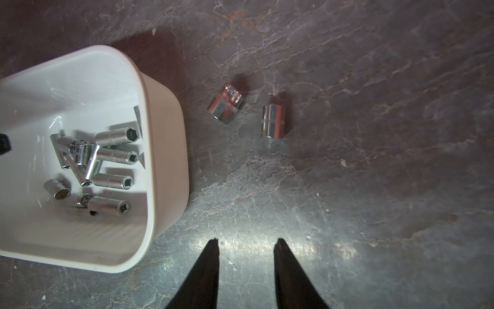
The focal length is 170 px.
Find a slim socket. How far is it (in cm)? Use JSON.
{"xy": [100, 204], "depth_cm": 20.4}
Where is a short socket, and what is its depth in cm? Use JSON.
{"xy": [57, 189], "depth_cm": 22.8}
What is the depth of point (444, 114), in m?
0.126
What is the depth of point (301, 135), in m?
0.154
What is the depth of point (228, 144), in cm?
17.4
